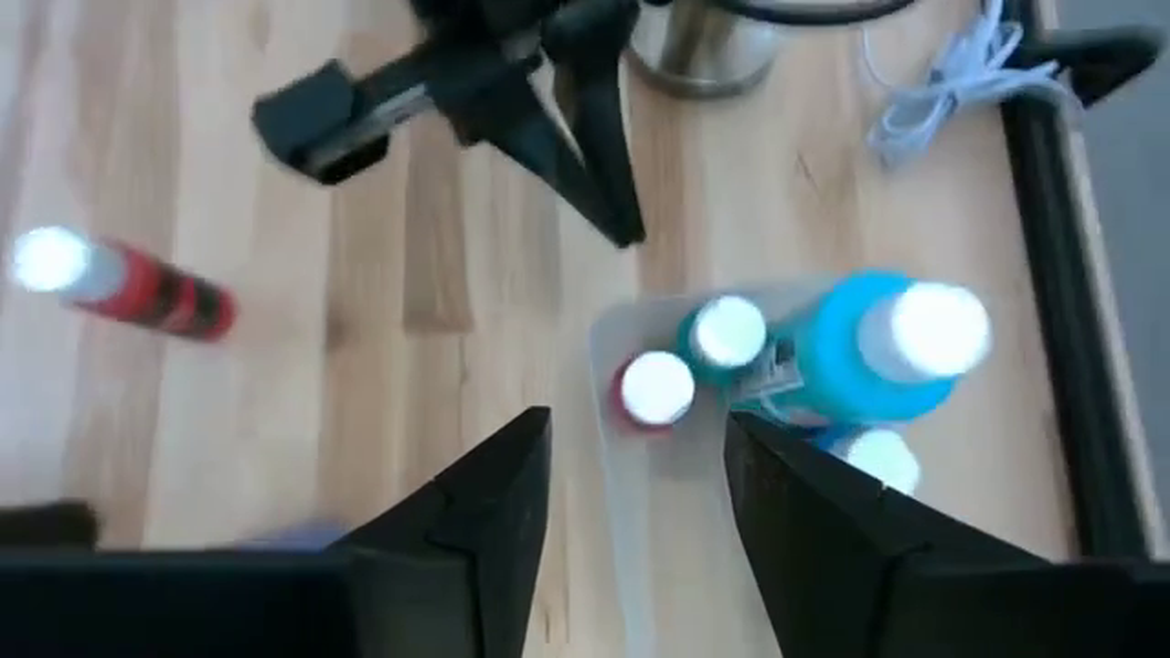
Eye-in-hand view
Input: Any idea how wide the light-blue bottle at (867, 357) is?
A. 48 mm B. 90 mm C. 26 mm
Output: A
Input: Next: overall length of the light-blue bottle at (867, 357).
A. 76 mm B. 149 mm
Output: A
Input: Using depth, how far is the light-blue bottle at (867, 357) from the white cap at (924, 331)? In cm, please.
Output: 2.2 cm.
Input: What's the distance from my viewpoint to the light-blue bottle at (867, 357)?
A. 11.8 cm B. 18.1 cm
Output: B
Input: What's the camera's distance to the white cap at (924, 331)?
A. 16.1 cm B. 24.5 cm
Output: A
